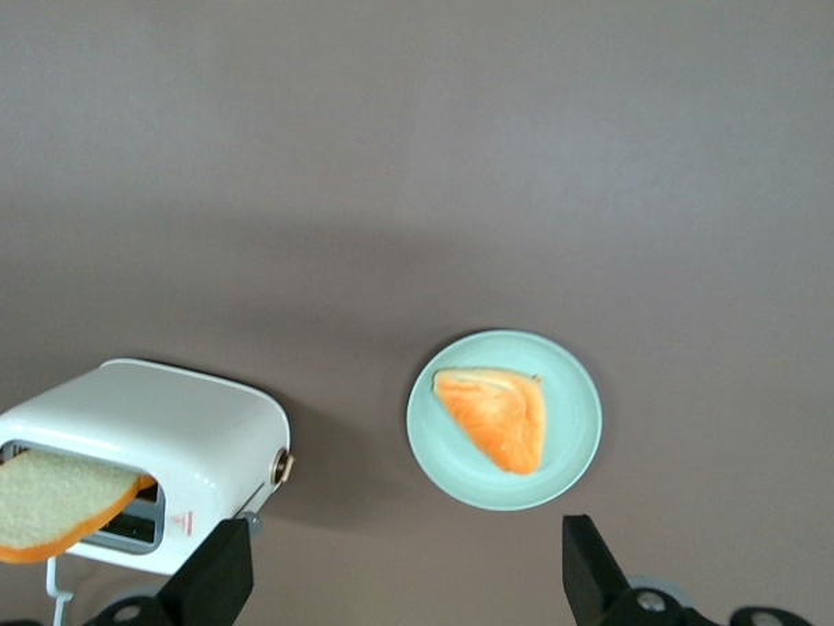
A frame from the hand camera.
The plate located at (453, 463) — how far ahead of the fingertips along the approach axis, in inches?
Something like 16.1 inches.

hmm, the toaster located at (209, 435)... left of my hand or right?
Left, as far as I can tell.

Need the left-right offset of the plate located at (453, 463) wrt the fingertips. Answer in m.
0.017 meters right, roughly.

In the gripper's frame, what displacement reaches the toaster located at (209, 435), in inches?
It's 8.0 inches left, 3.2 inches down and 12.1 inches forward in the gripper's frame.

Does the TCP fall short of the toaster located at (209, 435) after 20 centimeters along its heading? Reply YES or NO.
YES

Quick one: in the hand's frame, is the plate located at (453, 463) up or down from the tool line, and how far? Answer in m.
The up/down move of the end effector in its own frame that lines it up with the plate located at (453, 463) is 0.145 meters down.

